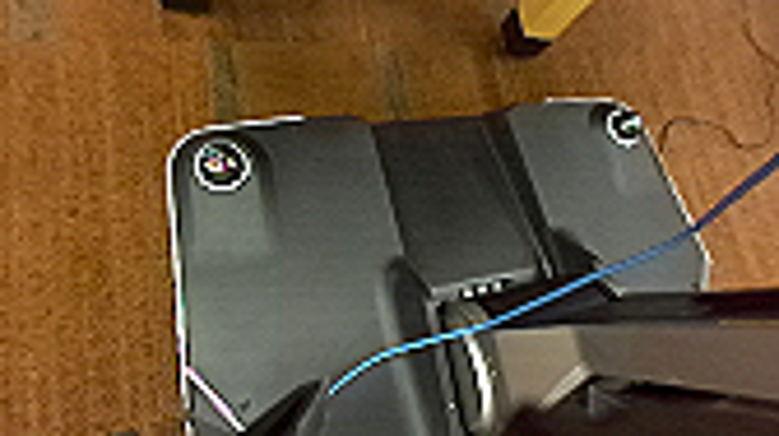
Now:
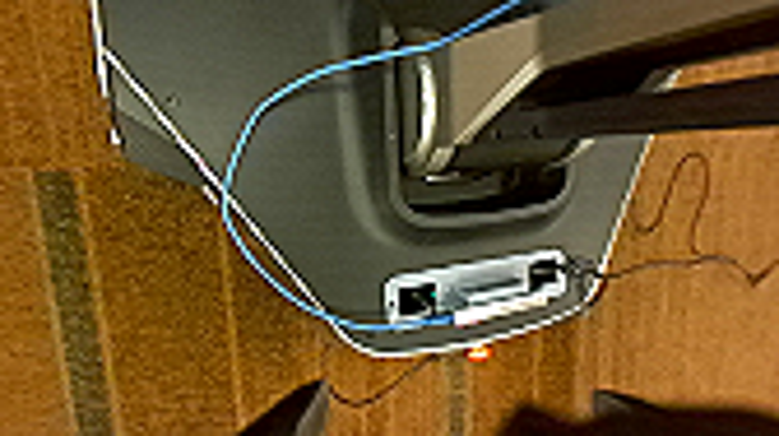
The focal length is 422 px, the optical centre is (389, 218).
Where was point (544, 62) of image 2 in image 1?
[591, 369]
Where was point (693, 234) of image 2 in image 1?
out of view
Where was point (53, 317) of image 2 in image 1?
out of view
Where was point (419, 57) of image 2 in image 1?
[467, 339]
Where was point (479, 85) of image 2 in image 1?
[531, 377]
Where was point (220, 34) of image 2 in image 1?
[284, 332]
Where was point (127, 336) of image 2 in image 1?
out of view
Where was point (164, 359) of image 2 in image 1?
out of view
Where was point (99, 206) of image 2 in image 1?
out of view
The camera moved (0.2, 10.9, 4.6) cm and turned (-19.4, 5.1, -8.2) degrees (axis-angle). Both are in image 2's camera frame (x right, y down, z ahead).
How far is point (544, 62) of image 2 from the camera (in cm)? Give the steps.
Same point in image 1: (591, 369)
Lens distortion: small
Corrected for the turn = (591, 369) rotated by (19.4, -5.1, 8.2) degrees = (524, 240)
Disparity in y = 240 − 62 = 178 px
Pixels from centre = 240 − 218 = 22 px
Depth = (focal length × move down − pixels from centre × move ahead) ÷ disparity = (422 × 10.9 − 22 × 4.6) ÷ 178 = (4599.8 − 101.2) ÷ 178 = 4498.6 ÷ 178 = 25.3 cm
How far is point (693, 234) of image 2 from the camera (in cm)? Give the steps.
Same point in image 1: out of view, so can't triangulate
Estimated depth ≈ 105.6 cm
